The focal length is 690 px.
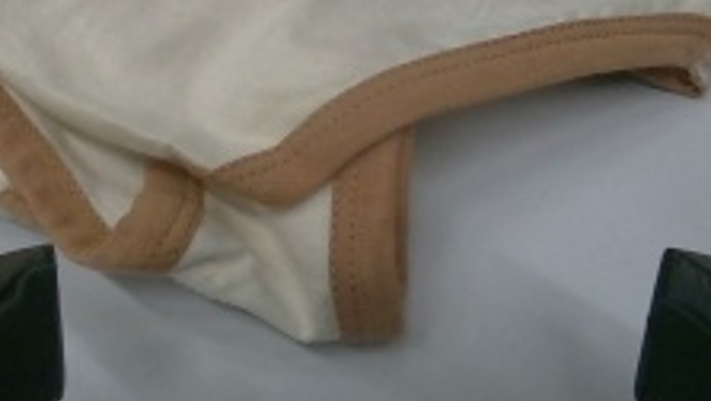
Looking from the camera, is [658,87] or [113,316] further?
[658,87]

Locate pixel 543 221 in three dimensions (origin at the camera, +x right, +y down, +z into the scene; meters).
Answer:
(0.039, 0.005, 0.152)

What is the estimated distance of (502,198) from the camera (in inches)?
6.08

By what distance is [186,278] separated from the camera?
13.0 centimetres

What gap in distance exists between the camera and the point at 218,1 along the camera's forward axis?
0.485ft

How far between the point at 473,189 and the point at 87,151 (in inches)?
3.21

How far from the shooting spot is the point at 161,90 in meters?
0.131

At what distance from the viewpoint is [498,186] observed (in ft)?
0.513

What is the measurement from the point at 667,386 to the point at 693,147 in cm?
9.2

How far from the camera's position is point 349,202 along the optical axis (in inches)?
4.90

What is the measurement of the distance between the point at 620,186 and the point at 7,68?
129mm

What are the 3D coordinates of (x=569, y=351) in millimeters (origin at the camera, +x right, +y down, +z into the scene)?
(40, 29, 134)

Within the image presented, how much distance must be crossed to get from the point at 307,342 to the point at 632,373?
6.0 cm

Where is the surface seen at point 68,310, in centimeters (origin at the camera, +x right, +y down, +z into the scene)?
(-5.6, 2.1, 12.8)

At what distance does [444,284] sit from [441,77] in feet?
0.133

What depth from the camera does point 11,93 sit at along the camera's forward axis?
0.127 metres

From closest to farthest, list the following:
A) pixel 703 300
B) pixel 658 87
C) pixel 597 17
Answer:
pixel 703 300
pixel 597 17
pixel 658 87

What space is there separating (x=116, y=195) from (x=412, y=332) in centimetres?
6.3

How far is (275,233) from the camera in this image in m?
0.126

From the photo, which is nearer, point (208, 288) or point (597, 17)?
point (208, 288)

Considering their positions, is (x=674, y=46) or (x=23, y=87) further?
(x=674, y=46)

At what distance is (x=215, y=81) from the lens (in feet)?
0.440

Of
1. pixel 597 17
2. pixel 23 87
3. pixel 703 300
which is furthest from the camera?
pixel 597 17
